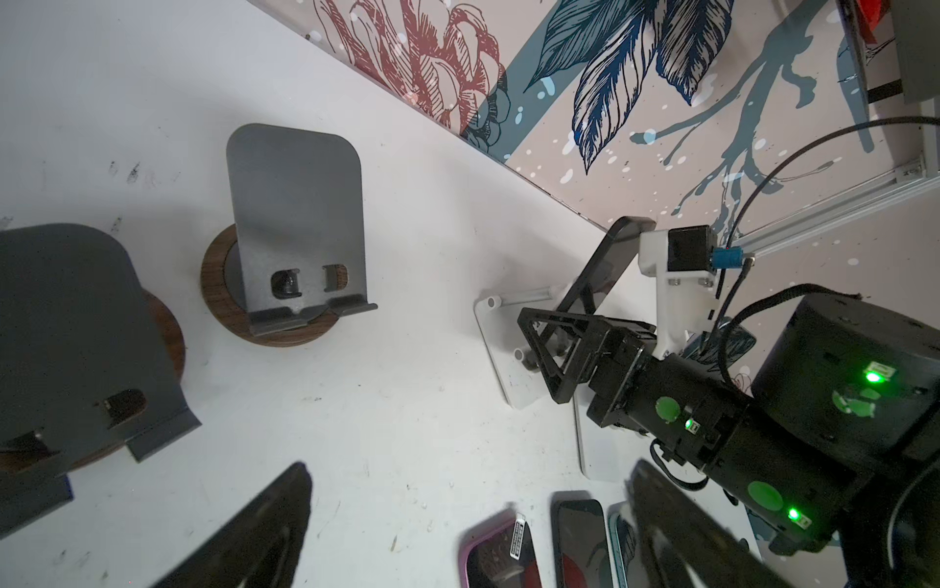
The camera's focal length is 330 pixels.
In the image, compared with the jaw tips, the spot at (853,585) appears lower.
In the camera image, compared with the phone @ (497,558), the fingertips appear higher.
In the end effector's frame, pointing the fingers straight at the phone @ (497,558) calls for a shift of 2 centimetres to the right and 20 centimetres down.
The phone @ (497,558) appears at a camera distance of 25 centimetres.
